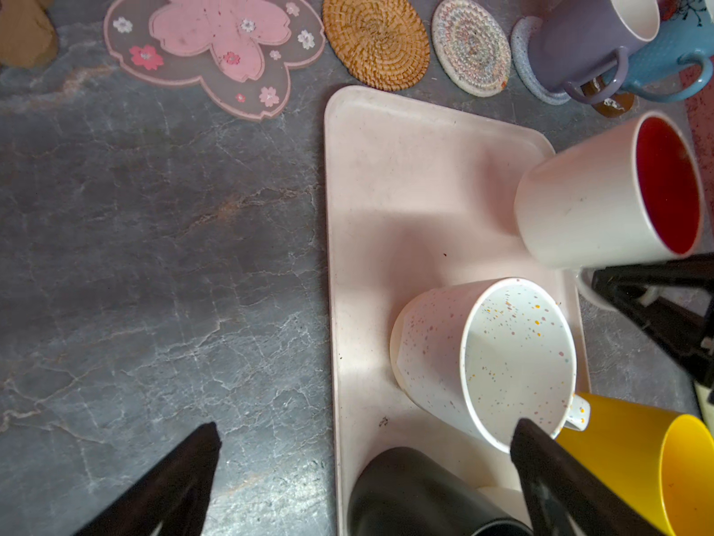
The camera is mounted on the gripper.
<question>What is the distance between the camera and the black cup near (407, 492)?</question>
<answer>0.186 m</answer>
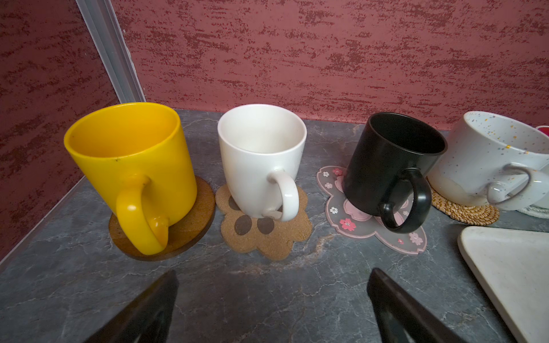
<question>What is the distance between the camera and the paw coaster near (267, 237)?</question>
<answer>0.215 m</answer>
